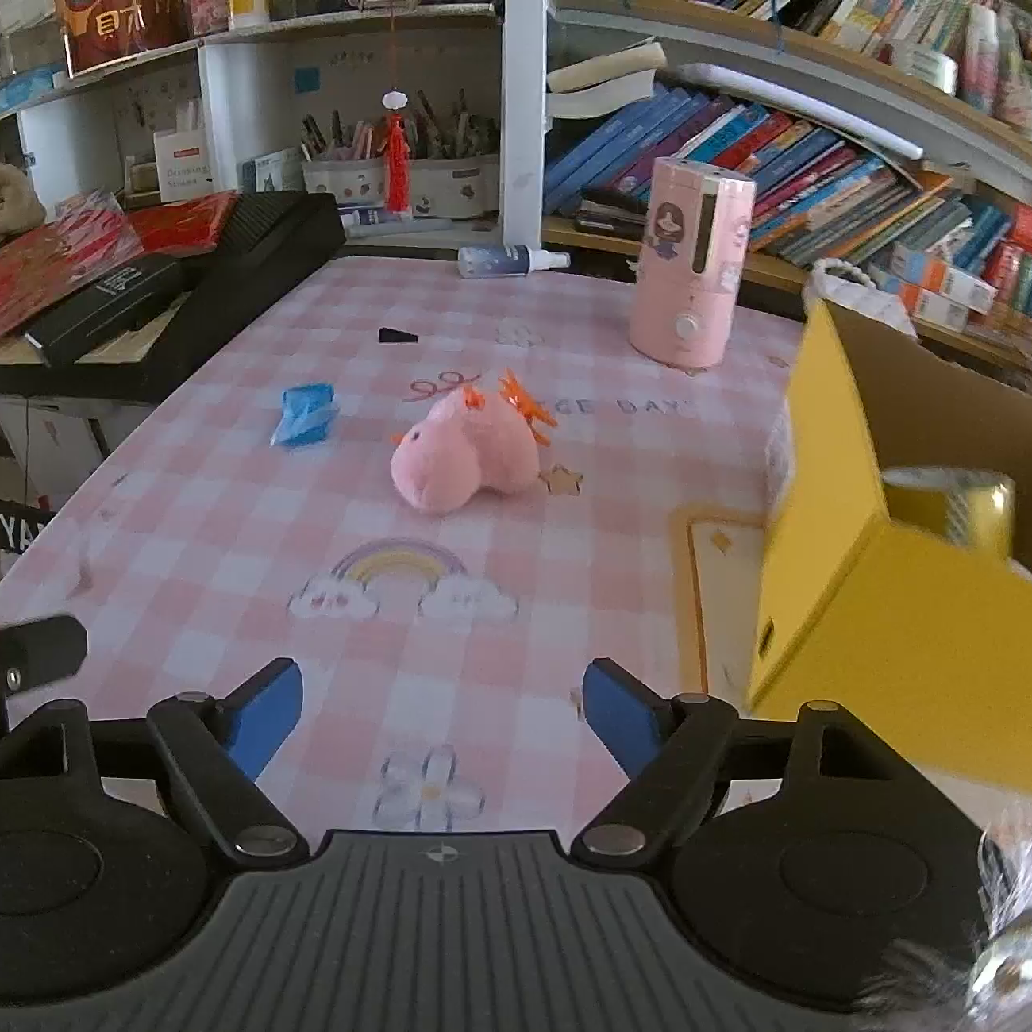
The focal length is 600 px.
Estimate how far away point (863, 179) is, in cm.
47.1
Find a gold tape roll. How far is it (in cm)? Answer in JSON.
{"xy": [925, 492], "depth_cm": 20.5}
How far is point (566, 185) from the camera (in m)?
0.598
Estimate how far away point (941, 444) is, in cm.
27.8
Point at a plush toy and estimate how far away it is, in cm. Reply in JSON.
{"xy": [475, 442], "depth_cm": 30.0}
